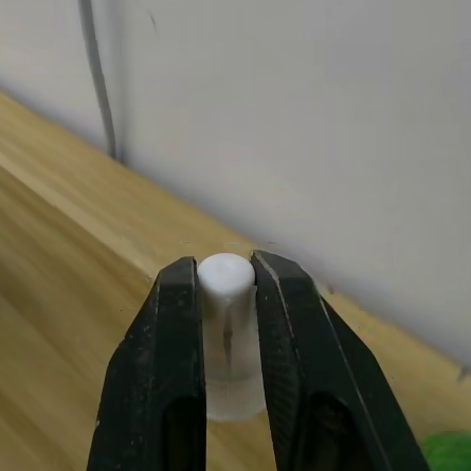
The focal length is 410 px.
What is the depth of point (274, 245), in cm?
25.7
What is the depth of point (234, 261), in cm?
9.5
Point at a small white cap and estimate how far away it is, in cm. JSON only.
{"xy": [228, 290], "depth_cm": 8.9}
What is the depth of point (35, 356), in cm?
20.6
